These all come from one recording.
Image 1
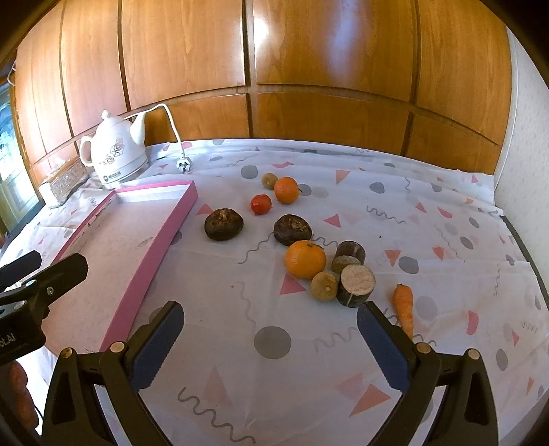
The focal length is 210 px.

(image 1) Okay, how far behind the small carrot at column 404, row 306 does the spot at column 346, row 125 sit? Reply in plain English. The extra depth of the spot at column 346, row 125 over the small carrot at column 404, row 306 is 25.3 centimetres.
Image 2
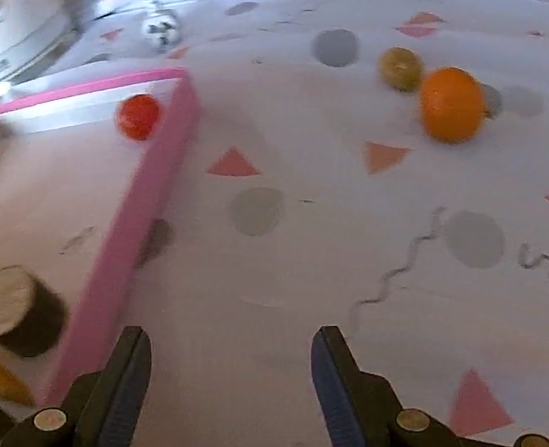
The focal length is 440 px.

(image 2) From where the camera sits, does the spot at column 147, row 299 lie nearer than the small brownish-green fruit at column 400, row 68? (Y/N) Y
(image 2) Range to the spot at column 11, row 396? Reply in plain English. The distance between the lens and the spot at column 11, row 396 is 14.8 centimetres.
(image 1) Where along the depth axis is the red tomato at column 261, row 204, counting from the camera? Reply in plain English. The red tomato at column 261, row 204 is at a depth of 28.1 centimetres.
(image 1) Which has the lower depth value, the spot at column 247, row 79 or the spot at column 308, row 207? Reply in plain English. Between the spot at column 247, row 79 and the spot at column 308, row 207, the one closer to the camera is the spot at column 308, row 207.
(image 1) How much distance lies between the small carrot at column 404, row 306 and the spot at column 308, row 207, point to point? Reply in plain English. Straight-line distance, the small carrot at column 404, row 306 to the spot at column 308, row 207: 19.2 centimetres.
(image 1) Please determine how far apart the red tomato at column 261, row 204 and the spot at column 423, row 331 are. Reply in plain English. In the real scene, the red tomato at column 261, row 204 and the spot at column 423, row 331 are separated by 24.8 centimetres, point to point.
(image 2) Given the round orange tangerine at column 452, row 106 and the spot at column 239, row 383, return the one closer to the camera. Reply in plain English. Looking at the round orange tangerine at column 452, row 106 and the spot at column 239, row 383, the camera sits closer to the spot at column 239, row 383.
